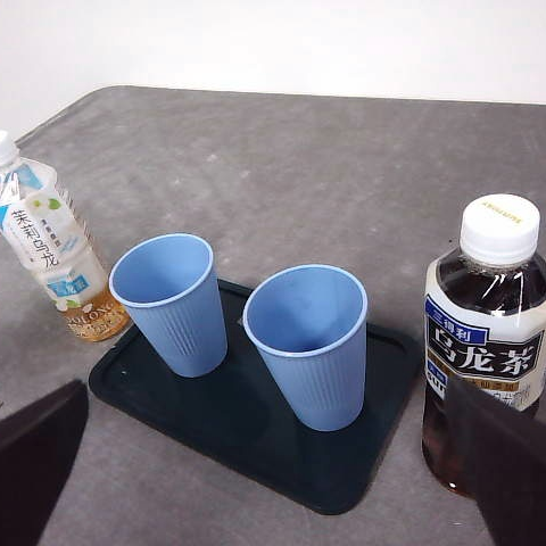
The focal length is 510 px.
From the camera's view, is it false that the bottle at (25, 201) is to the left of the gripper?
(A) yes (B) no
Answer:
B
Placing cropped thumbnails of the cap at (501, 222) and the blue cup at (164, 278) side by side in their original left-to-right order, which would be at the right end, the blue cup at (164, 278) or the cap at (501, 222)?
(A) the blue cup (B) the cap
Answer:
B
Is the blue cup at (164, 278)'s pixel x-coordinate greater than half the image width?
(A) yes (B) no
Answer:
B
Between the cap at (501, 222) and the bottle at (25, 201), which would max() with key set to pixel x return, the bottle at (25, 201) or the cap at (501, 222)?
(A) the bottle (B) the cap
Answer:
B
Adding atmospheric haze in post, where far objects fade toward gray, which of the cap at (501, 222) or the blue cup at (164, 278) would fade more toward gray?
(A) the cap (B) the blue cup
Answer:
B
